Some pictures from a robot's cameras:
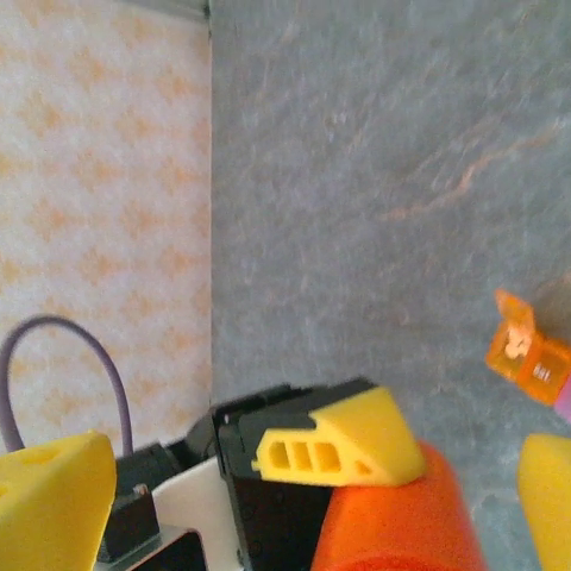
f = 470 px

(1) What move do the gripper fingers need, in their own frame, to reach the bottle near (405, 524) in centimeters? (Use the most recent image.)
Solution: right: 2.4, down: 4.0, forward: 1.4
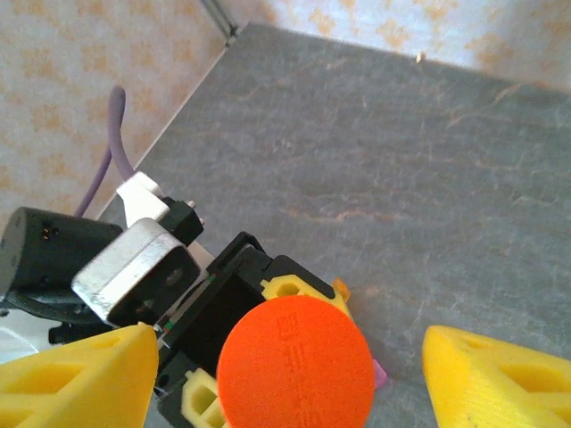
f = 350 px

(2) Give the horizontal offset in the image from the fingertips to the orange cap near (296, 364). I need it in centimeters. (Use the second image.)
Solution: right: 0.2
